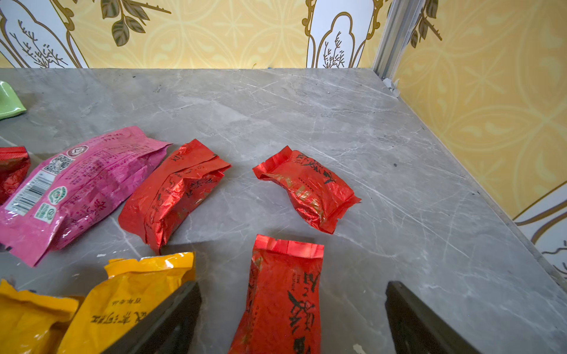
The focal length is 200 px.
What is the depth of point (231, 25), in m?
0.383
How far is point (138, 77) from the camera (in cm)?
35.6
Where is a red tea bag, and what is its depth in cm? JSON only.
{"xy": [182, 182], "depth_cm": 16.3}
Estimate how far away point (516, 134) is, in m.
0.241
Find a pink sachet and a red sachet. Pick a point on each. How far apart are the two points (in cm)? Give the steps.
Pink sachet: at (79, 185), depth ≈ 15.9 cm
Red sachet: at (322, 197), depth ≈ 17.7 cm
Difference across the image ≈ 19.7 cm
Depth difference = 17.7 - 15.9 = 1.8 cm
Straight-line distance = √(difference across the image² + depth difference²) = √(19.7² + 1.8²) = 19.8 cm
